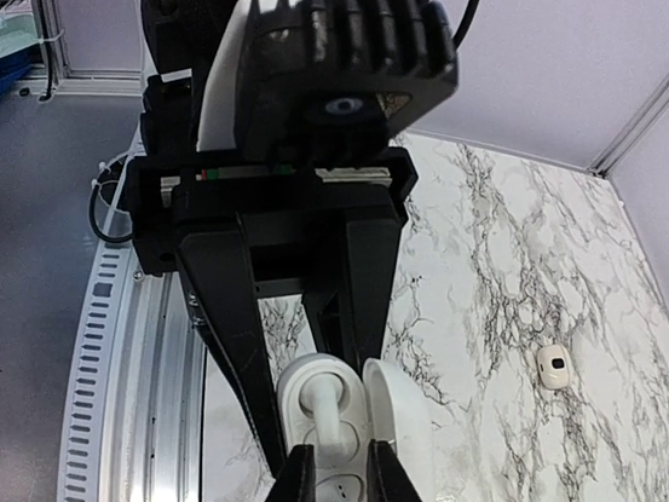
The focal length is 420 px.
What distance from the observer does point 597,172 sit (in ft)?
2.464

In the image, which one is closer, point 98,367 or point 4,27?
point 98,367

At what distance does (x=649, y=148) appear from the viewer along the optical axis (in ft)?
2.063

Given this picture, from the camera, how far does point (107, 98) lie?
19.93 inches

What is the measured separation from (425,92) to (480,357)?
41.2 centimetres

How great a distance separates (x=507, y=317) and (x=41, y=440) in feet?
1.659

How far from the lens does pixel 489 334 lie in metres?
0.444

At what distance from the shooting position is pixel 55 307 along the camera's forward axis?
34.3cm

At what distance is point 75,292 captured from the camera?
1.176 feet

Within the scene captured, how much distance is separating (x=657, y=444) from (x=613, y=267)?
28.5cm

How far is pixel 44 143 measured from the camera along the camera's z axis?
441 mm

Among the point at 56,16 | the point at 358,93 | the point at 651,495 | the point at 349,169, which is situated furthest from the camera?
the point at 56,16

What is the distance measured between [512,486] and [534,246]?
12.83 inches

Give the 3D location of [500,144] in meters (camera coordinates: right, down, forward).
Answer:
(0.310, -0.199, 0.723)

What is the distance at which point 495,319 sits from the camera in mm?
457

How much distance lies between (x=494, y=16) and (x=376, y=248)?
0.530 m

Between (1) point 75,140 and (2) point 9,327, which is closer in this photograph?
(2) point 9,327

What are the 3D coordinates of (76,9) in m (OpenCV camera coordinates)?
(-0.357, -0.333, 0.433)

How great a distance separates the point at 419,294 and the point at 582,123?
0.515 m

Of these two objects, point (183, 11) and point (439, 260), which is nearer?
point (183, 11)

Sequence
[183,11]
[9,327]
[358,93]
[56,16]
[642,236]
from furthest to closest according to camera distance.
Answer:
[642,236]
[56,16]
[9,327]
[183,11]
[358,93]

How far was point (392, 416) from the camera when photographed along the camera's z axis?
0.094 metres

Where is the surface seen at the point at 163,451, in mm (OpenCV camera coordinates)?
(-145, 170, 305)
